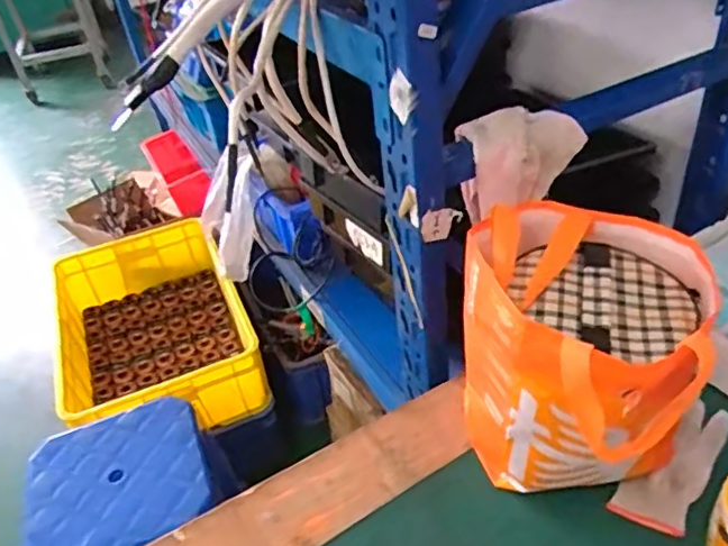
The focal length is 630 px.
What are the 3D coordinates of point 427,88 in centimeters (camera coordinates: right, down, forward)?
(6.6, -19.1, 64.8)

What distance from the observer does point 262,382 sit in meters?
1.435

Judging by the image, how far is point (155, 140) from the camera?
7.325 feet

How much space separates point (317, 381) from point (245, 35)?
0.923 m

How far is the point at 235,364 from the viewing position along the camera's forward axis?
53.93 inches

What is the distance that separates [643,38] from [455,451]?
1.079m

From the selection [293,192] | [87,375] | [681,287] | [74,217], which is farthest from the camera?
[74,217]

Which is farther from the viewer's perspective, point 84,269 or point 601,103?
point 84,269

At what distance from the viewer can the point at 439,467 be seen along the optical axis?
0.722 metres

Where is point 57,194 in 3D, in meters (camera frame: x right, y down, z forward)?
(-1.285, -0.328, 2.671)

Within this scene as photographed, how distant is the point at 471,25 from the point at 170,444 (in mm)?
841

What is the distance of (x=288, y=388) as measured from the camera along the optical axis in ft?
4.972

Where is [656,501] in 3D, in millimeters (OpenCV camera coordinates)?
(308, 240, 655)

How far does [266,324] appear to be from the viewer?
5.370ft

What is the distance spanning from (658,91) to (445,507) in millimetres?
589

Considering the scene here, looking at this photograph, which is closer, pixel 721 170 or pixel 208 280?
pixel 721 170

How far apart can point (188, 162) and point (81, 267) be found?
2.455 feet

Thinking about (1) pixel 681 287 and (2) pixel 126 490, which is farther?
(2) pixel 126 490

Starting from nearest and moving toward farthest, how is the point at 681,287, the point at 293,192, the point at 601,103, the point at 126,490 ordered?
the point at 681,287 → the point at 601,103 → the point at 126,490 → the point at 293,192

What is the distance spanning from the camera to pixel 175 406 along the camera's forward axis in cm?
115.7

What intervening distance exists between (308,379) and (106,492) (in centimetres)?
58.6

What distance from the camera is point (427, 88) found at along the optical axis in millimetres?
648

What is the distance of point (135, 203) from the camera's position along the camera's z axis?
6.569ft
